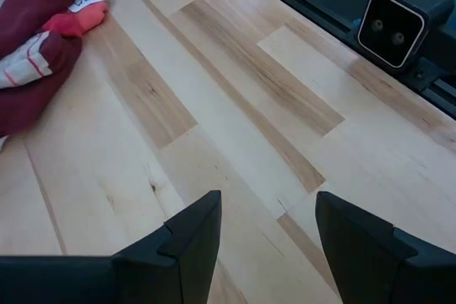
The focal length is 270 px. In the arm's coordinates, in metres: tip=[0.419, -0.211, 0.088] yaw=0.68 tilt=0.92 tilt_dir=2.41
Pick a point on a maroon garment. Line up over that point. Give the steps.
Maroon garment: at (14, 105)
Going straight down, the gripper lands at: (286, 245)
Offset right in the image ≈ -0.220 m
Offset up in the image ≈ 0.118 m
Image right, in the arm's axes = (cos(yaw), sin(yaw)) = (cos(0.68), sin(0.68)) = (0.778, 0.629)
Image up, in the arm's axes = (-sin(yaw), cos(yaw)) = (-0.629, 0.778)
Move = offset right × image right + offset up × image up = -0.220 × (0.778, 0.629) + 0.118 × (-0.629, 0.778) = (-0.245, -0.047) m
New position = tip + move = (0.419, -0.211) + (-0.245, -0.047) = (0.174, -0.258) m
Distance to move = √((-0.245)² + (-0.047)²) = 0.249 m
Lined up before the move (within 0.02 m)? 0.249 ≥ 0.02, so no
